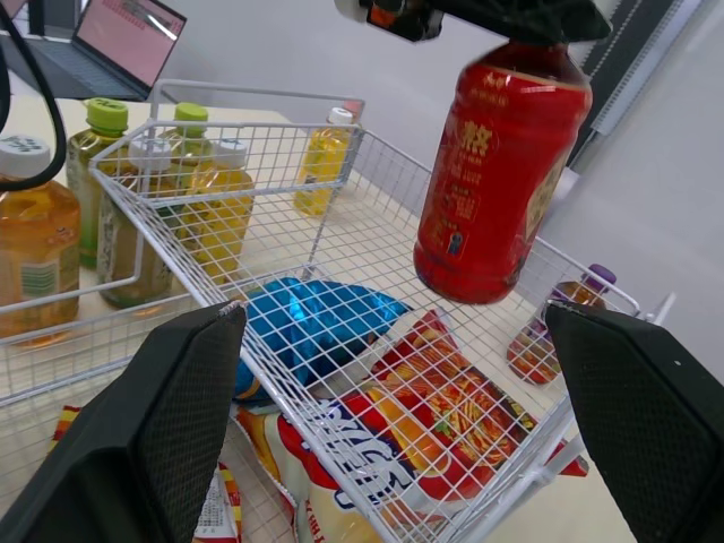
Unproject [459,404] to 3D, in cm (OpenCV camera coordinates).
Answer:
(6.3, 8.5, 29.0)

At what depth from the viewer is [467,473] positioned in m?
0.253

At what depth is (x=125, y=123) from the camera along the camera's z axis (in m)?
0.346

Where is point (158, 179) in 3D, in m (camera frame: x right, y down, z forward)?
(-0.127, -0.059, 0.272)

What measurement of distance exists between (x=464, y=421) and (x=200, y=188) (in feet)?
0.886

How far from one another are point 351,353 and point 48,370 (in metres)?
0.217

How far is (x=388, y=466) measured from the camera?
0.812 ft

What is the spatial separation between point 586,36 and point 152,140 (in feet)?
0.731

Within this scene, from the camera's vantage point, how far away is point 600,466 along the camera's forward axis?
82mm

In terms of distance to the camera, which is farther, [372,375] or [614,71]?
[614,71]

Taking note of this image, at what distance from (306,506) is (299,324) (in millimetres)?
112

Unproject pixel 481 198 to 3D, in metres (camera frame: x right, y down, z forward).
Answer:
(0.051, -0.033, 0.191)

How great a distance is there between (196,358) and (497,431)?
0.250 metres

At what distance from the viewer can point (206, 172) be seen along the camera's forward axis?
362 mm

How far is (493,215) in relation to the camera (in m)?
0.193

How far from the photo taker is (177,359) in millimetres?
68

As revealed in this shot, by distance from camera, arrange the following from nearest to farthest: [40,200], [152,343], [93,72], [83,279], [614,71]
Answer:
[152,343] → [40,200] → [83,279] → [614,71] → [93,72]

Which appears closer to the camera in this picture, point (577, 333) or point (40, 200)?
point (577, 333)

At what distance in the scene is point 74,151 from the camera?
34.7 centimetres

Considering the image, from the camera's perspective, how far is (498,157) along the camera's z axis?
0.179 m

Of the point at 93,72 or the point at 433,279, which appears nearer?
the point at 433,279

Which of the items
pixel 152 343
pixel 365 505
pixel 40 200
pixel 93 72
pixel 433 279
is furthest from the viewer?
pixel 93 72

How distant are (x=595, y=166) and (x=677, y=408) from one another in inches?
30.96
